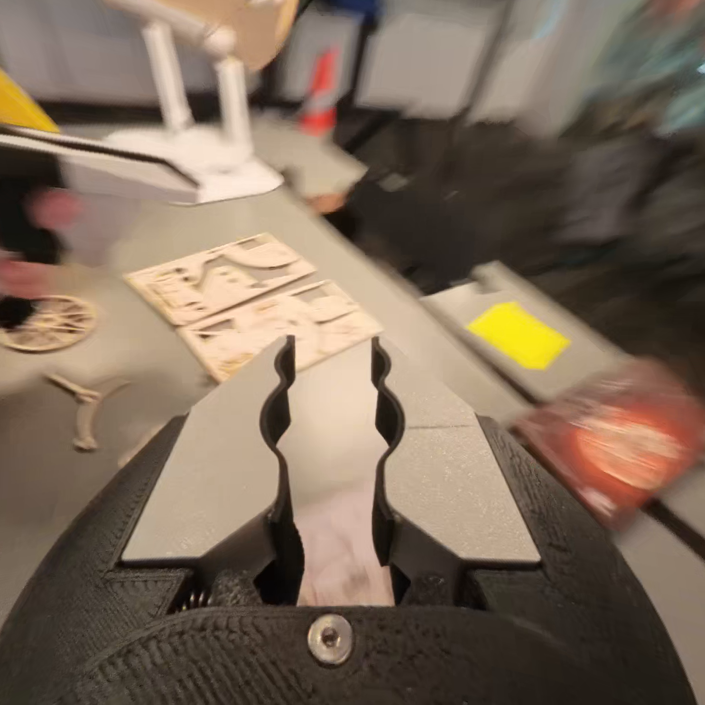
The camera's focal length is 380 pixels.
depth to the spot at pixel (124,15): 211.8 cm.
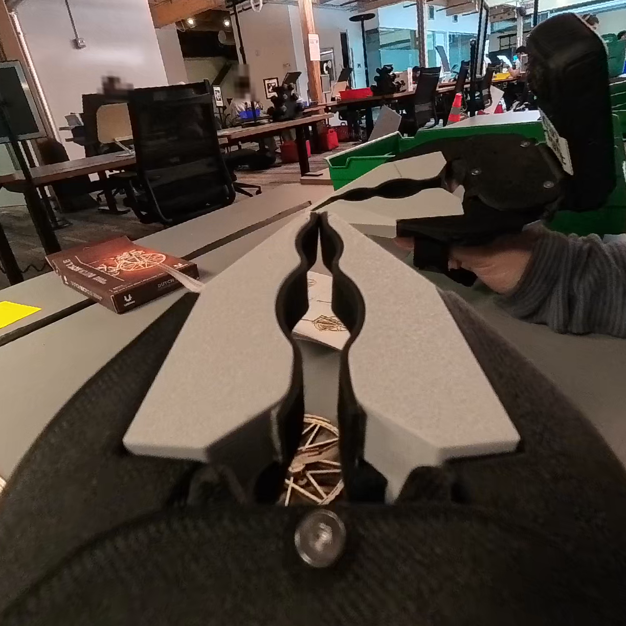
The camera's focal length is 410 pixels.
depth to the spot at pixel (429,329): 8.7 cm.
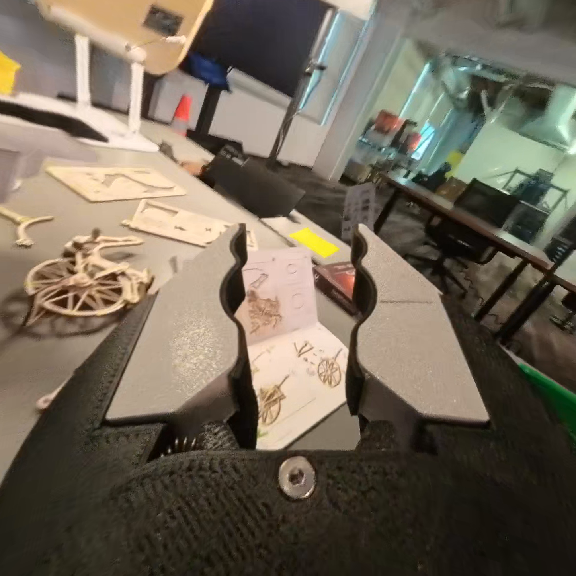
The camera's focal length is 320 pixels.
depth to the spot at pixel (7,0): 191.7 cm.
